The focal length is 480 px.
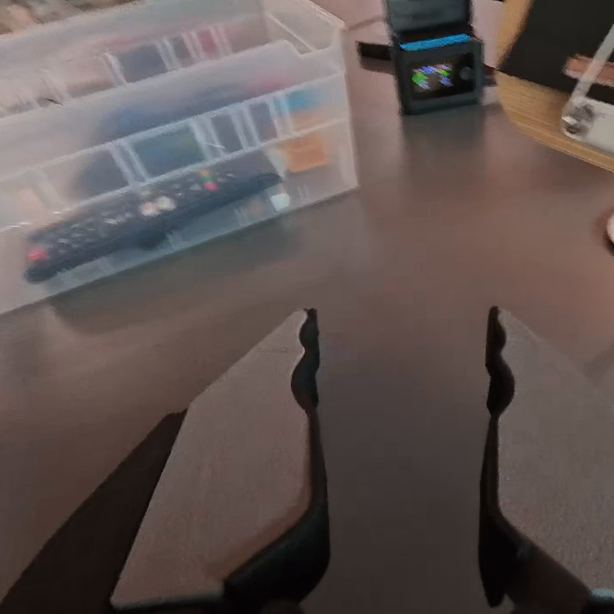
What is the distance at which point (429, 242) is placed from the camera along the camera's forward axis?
0.978ft

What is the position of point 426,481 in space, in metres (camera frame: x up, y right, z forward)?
(-0.071, 0.050, 0.183)

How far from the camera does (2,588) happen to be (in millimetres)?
206

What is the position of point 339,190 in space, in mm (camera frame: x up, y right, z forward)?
(82, 30, 364)

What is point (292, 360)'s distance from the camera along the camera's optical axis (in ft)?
0.36

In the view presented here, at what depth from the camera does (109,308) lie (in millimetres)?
332

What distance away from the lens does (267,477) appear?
0.259ft

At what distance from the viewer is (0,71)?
45.4cm

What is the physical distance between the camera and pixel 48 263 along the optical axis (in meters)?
0.33

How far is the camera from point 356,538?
0.17 m

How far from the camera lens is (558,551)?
0.06 metres
